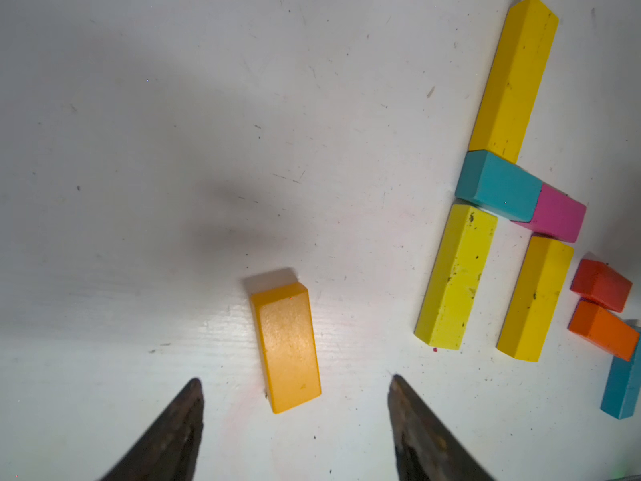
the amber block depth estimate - 14.1 cm
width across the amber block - 2.9 cm
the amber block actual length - 6.2 cm
